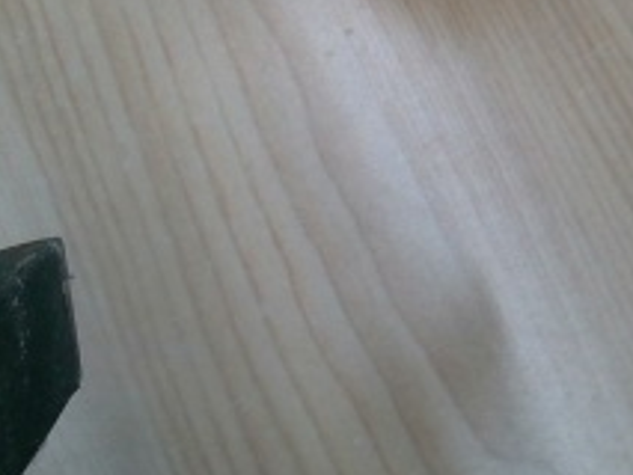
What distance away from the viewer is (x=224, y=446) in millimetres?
157

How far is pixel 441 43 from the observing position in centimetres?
16.7

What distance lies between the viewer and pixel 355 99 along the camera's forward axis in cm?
16.6

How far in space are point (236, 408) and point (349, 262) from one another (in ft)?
0.146

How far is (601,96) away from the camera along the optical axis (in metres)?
0.165

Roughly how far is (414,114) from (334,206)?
0.032 metres

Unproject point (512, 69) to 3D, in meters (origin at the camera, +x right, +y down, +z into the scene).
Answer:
(0.051, -0.044, 0.166)

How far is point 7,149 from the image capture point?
0.165m

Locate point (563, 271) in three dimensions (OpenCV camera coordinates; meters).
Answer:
(0.062, 0.009, 0.160)

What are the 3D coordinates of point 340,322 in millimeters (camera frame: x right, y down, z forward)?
(6, 21, 159)

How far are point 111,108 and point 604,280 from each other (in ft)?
0.434

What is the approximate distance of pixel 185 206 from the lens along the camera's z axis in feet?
0.535

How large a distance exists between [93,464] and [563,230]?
128 mm

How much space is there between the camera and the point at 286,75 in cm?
16.7

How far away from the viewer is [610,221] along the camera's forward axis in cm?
16.1

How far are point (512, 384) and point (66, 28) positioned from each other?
5.72 inches

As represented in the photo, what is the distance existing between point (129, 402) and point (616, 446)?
4.68 inches

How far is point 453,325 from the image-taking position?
0.521 ft
